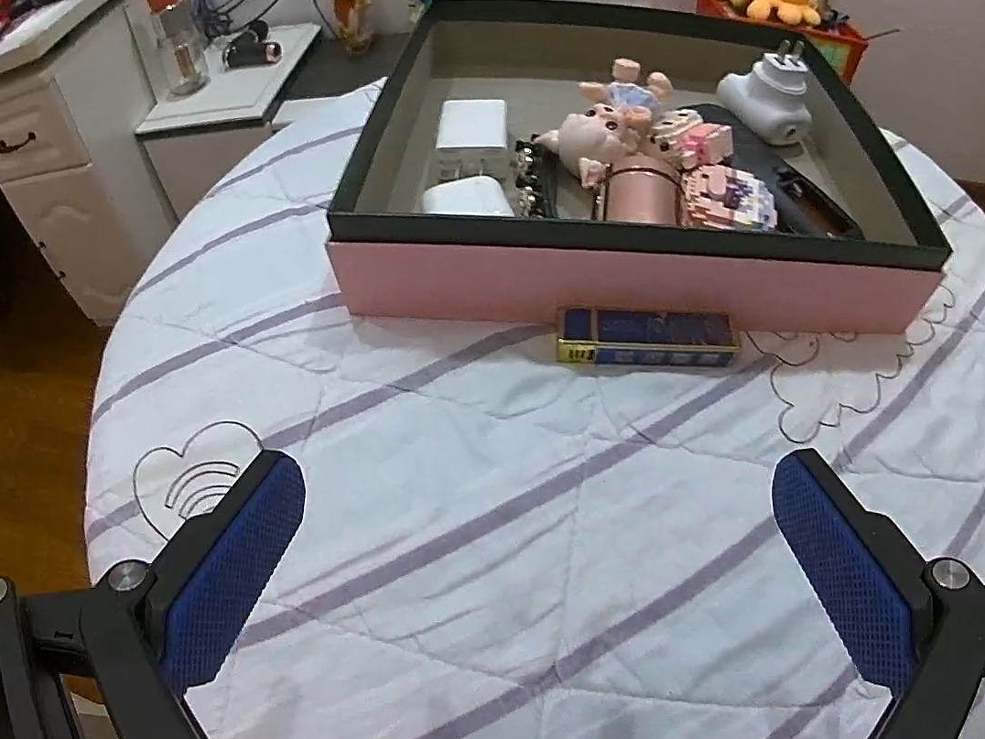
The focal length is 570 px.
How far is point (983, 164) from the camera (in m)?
1.409
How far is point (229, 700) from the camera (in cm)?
13.6
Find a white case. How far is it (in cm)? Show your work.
Pixel: (468, 196)
Edge pixels: (423, 194), (507, 196)
Apparent size = √((507 − 423)² + (196 − 194)²) = 84 px
Physical size ≈ 4.1 cm
Depth = focal length × physical size / apparent size = 570 × 4.1 / 84 = 27.8 cm
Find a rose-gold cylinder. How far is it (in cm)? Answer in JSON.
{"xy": [642, 193], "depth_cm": 24.6}
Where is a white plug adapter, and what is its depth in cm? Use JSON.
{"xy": [773, 102], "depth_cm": 32.8}
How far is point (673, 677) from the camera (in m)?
0.153
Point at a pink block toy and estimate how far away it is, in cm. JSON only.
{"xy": [727, 198], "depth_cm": 27.9}
